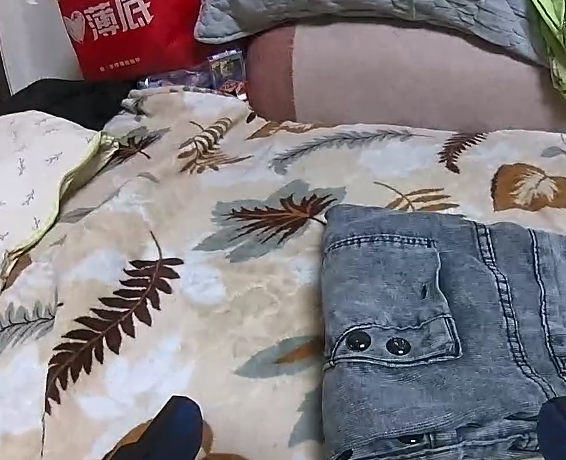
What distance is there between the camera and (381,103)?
0.649 meters

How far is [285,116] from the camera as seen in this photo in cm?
70.0

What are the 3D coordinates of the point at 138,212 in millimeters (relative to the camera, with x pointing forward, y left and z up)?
(417, 155, 22)

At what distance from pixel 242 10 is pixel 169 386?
0.602m

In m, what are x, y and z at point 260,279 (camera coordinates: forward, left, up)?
(0.353, 0.020, -0.043)

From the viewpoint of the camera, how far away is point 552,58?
0.517m

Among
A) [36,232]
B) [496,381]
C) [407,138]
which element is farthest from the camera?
[407,138]

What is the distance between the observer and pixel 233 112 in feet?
2.218

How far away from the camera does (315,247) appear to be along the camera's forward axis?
0.378 m

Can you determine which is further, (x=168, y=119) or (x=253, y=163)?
(x=168, y=119)

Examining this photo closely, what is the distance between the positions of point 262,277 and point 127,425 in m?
0.168

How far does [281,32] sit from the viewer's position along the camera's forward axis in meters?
0.659

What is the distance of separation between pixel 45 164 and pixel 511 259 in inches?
22.26

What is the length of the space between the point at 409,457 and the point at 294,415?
0.279 feet

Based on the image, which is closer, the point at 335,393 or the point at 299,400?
the point at 335,393

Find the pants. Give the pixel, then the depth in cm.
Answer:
[475,339], 22.0 cm

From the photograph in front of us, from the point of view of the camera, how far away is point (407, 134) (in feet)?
1.952

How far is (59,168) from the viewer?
0.501 meters
